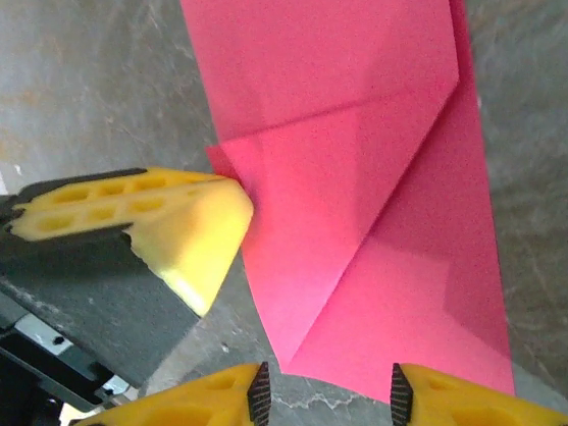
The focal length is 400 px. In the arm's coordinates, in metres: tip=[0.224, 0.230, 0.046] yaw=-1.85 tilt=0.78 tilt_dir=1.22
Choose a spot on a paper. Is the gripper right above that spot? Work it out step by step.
Paper: pixel (341, 94)
Going straight down, the gripper lands at: (409, 324)
Error right in the image ≈ -0.027 m
Error up in the image ≈ 0.062 m
Image right, in the arm's axes = (cos(yaw), sin(yaw)) = (cos(-1.85), sin(-1.85)) = (-0.276, -0.961)
Image up, in the arm's axes = (-sin(yaw), cos(yaw)) = (0.961, -0.276)
Move = error right * image right + error up * image up = -0.027 * (-0.276, -0.961) + 0.062 * (0.961, -0.276) = (0.067, 0.009) m
Goal = tip + move = (0.224, 0.230) + (0.067, 0.009) = (0.291, 0.239) m
Length of the move = sqrt(0.067^2 + 0.009^2) = 0.068 m
Lined up (within 0.02 m)? 0.068 >= 0.02, so no
